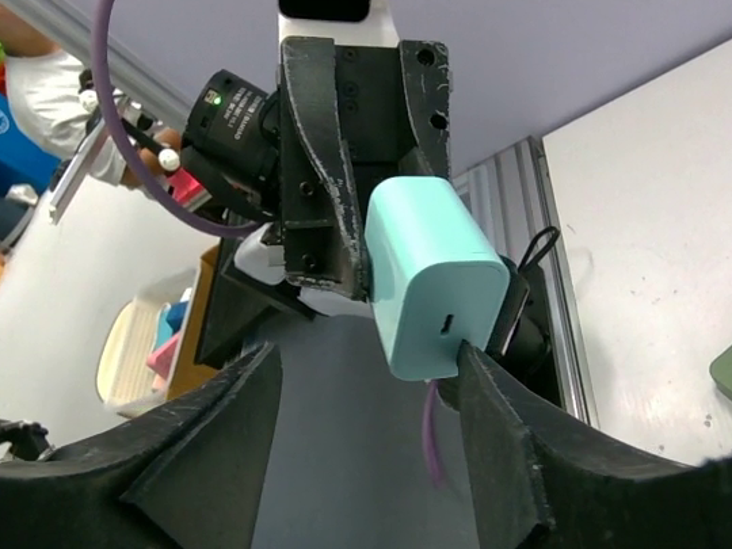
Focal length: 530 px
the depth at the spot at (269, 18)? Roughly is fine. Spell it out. fifty-six centimetres
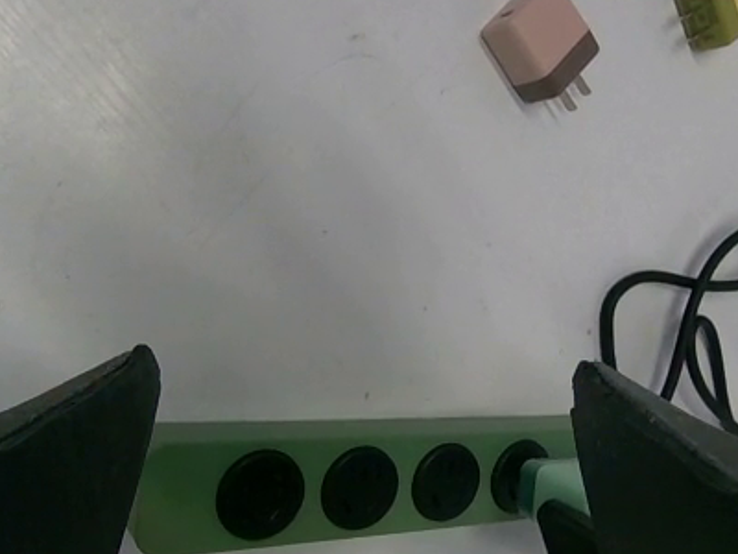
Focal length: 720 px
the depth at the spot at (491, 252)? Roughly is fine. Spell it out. thirty-seven centimetres
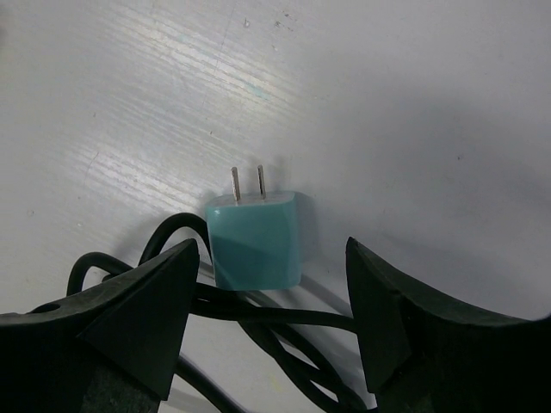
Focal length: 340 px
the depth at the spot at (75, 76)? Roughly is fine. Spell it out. seventeen centimetres
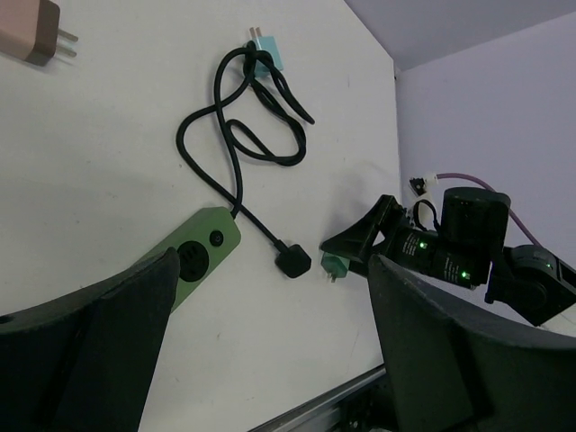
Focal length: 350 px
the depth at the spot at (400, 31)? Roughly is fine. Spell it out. seventy-eight centimetres
